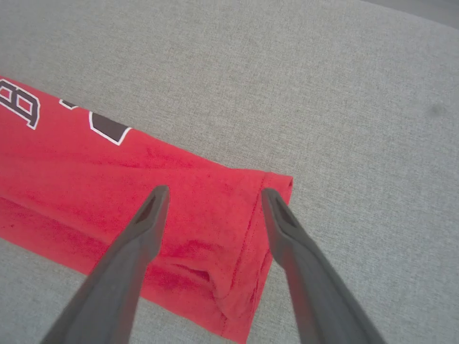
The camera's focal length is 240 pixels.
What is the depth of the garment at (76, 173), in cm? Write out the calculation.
Physical span ≈ 12.9 cm
Endpoints: (45, 257), (99, 115)
Apparent span = √((99 − 45)² + (257 − 115)²) = 152 px
Distance = focal length × physical span / apparent span = 240 × 12.9 / 152 = 20.4 cm
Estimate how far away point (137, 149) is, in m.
0.20
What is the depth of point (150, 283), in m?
0.18
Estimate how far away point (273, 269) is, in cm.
17.8
